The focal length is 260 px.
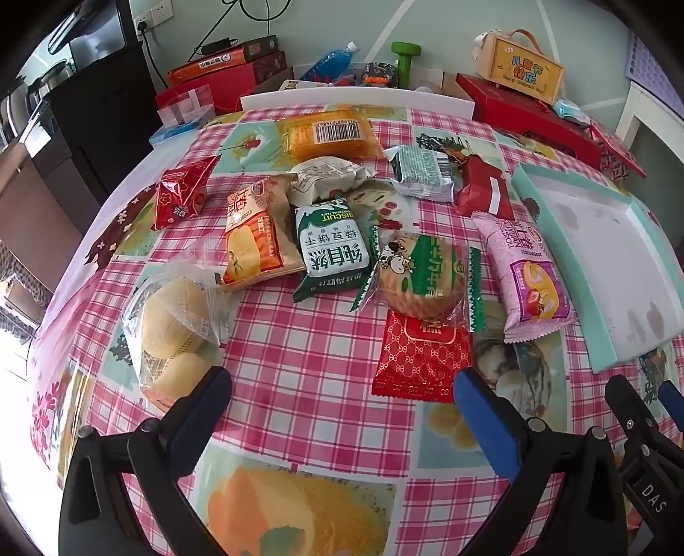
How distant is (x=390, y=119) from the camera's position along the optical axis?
29.1cm

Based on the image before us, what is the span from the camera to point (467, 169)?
0.22 metres

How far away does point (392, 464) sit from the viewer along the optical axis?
0.12 metres

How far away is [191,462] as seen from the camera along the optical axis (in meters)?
0.06

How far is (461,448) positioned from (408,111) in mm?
400

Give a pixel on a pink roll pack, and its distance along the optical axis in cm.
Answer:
(528, 278), 13.7 cm

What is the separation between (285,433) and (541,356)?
17.7 centimetres

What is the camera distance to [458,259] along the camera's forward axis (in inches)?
5.75

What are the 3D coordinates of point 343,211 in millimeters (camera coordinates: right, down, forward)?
(1, -58, 180)

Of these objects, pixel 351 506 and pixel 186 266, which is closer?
pixel 351 506

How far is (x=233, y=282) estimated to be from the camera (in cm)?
16.6

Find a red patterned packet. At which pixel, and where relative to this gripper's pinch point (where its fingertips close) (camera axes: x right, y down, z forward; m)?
(421, 357), offset (0.046, 0.002, 0.012)

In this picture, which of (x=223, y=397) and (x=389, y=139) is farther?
(x=389, y=139)

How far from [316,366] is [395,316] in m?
0.06

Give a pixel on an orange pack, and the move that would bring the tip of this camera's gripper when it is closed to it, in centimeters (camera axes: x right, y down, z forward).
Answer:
(334,135), offset (-0.7, -19.1, 9.5)

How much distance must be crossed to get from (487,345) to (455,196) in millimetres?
140

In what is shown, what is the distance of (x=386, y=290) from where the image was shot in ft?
0.48

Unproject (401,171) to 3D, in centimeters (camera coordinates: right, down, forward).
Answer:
(5.3, -10.8, 20.9)

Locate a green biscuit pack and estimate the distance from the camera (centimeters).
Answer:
(331, 248), 16.4 centimeters

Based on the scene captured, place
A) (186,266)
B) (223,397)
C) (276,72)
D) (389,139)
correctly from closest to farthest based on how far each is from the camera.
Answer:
(223,397) → (186,266) → (389,139) → (276,72)

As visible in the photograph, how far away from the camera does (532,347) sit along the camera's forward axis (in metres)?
0.15
